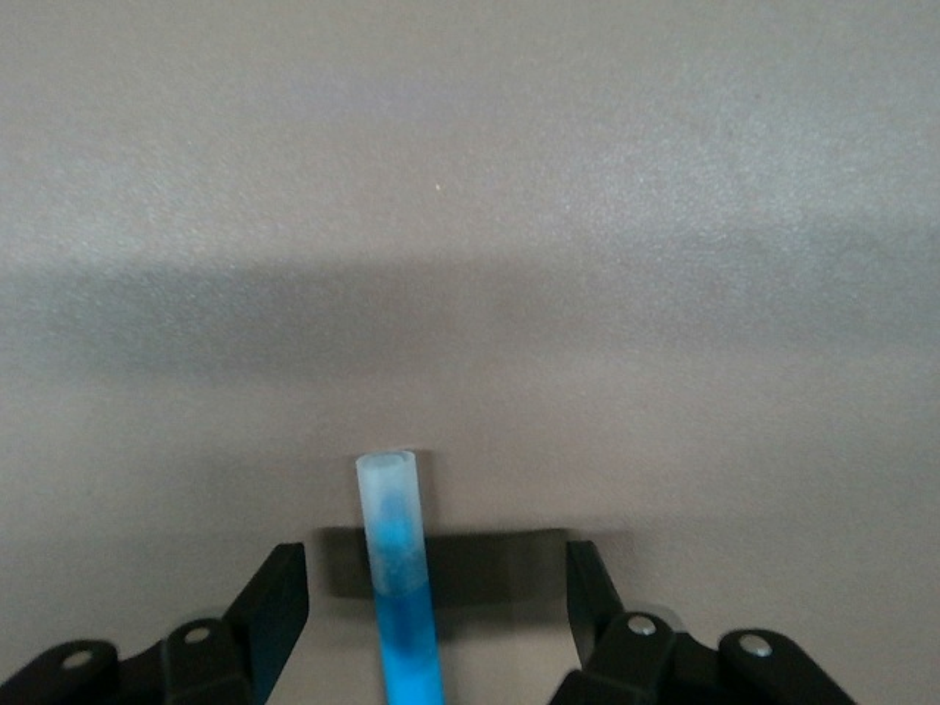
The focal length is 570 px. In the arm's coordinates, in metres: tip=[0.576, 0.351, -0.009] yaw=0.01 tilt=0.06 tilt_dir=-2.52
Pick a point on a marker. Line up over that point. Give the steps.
Marker: at (397, 589)
Going straight down, the gripper lands at: (435, 561)
Error right in the image ≈ -0.008 m
Error up in the image ≈ 0.001 m
Image right, in the arm's axes = (cos(yaw), sin(yaw)) = (cos(0.01), sin(0.01)) = (1.000, 0.010)
Image up, in the arm's axes = (-sin(yaw), cos(yaw)) = (-0.010, 1.000)
Move = error right × image right + error up × image up = -0.008 × (1.000, 0.010) + 0.001 × (-0.010, 1.000) = (-0.008, 0.001) m
Target = tip + move = (0.576, 0.351) + (-0.008, 0.001) = (0.568, 0.352) m
Length of the move = √((-0.008)² + 0.001²) = 0.008 m
Lined up already (within 0.02 m)? 0.008 < 0.02, so yes
